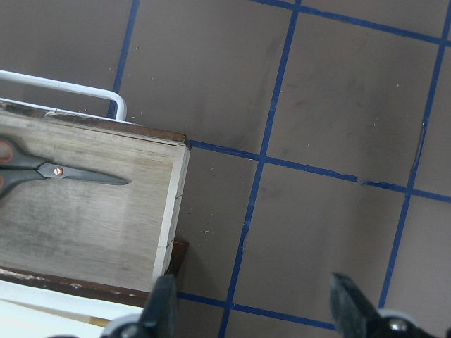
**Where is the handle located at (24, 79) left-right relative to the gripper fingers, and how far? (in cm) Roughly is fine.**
24 to the left

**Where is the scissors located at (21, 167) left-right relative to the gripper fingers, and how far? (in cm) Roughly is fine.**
25 to the left

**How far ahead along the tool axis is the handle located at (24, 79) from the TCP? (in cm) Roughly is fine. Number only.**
21

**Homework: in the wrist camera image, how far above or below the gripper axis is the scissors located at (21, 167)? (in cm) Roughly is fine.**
4 up

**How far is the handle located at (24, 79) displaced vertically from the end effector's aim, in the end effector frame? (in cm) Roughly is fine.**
14 up

